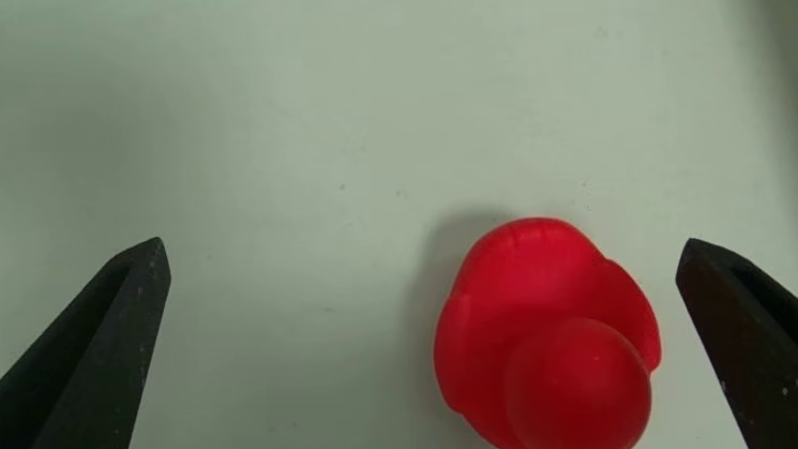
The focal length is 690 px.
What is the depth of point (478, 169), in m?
0.166
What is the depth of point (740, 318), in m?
0.101
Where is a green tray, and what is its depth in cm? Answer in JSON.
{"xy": [5, 103], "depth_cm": 17.2}
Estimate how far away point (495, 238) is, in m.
0.144
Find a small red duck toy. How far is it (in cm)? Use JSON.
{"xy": [546, 348], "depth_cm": 12.5}
